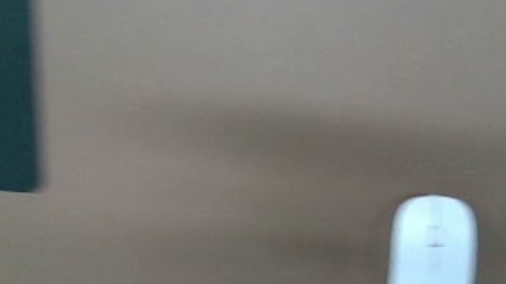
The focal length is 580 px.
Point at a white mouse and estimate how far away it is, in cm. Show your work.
Position in the image: (432, 252)
Edges: (389, 261), (473, 267)
Span in the image = sqrt((473 - 389)**2 + (267 - 261)**2) = 84 px
True span ~ 6.3 cm
Distance = focal length * true span / span in the image = 580 * 6.3 / 84 = 43.5 cm
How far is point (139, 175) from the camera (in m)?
0.440
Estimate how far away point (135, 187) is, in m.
0.442
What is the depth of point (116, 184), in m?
0.443
